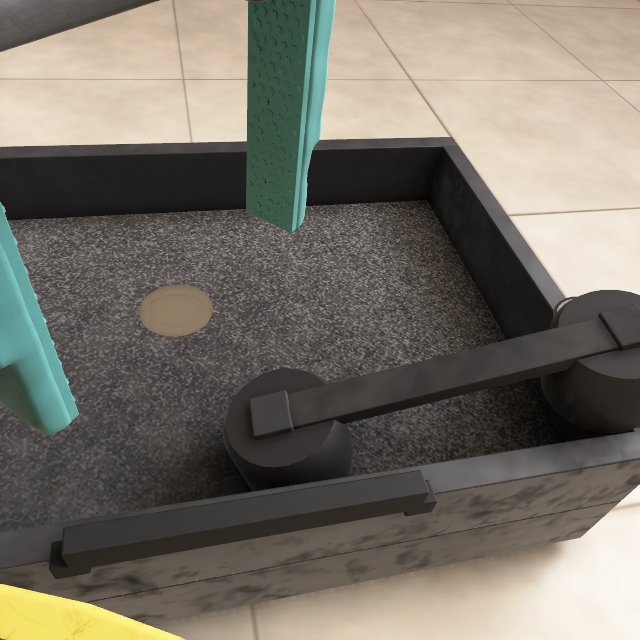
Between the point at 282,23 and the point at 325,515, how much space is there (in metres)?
0.333

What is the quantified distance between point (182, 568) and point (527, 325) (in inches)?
18.48

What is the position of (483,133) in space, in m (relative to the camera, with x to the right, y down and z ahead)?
(0.394, -0.449, 1.362)

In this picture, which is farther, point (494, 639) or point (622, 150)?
point (622, 150)

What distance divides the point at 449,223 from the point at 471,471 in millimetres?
471

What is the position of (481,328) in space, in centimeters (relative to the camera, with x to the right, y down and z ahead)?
(21.2, 1.1, 74.3)

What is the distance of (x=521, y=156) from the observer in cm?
130.6

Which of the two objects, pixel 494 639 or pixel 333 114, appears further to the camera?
pixel 333 114

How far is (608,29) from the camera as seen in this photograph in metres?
1.968

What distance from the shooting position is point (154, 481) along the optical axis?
0.554 m

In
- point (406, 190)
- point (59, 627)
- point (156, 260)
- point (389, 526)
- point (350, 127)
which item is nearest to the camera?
point (59, 627)

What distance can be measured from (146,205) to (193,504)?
51.6 centimetres

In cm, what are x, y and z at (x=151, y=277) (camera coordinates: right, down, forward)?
(-22.2, -5.6, 74.4)

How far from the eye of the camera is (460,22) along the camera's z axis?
1864 millimetres

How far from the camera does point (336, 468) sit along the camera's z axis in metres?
0.513

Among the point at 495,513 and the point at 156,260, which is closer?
the point at 495,513

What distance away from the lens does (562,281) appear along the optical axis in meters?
1.016

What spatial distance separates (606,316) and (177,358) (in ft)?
1.481

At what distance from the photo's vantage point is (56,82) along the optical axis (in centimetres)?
131.8

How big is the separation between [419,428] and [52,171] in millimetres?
579

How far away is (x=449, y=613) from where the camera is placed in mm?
615

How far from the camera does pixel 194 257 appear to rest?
30.67 inches

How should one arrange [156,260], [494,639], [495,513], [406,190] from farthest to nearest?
[406,190], [156,260], [494,639], [495,513]
